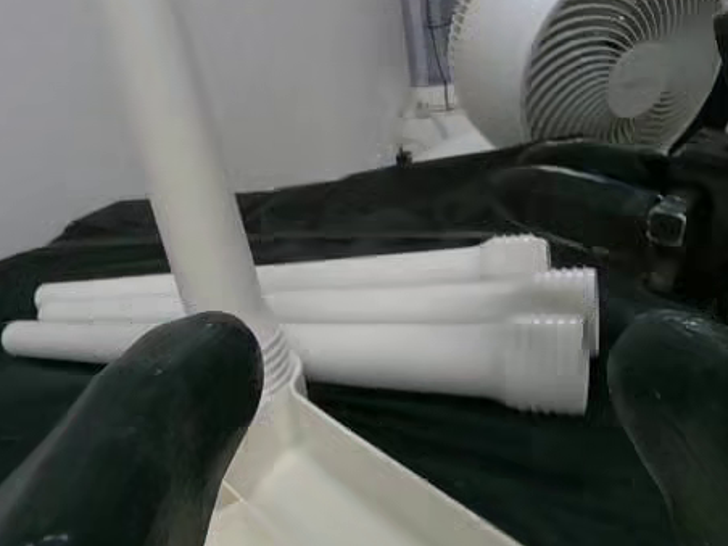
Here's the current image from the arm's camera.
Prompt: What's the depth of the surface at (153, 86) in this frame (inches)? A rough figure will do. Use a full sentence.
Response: The z-distance from the camera to the surface at (153, 86) is 11 inches.

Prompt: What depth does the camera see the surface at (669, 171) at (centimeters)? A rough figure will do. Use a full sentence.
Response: Relative to the camera, the surface at (669, 171) sits at a depth of 24 centimeters.

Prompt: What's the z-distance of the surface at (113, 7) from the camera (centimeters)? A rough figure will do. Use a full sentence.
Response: Measured from the camera, the surface at (113, 7) is 27 centimeters away.

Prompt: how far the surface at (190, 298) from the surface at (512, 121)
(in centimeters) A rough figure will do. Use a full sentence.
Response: As the crow flies, the surface at (190, 298) to the surface at (512, 121) is 45 centimeters.

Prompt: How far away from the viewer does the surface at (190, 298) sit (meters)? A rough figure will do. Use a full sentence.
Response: Along the camera's viewing axis, the surface at (190, 298) is 0.31 meters out.

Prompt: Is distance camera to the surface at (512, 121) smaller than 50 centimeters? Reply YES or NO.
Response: NO

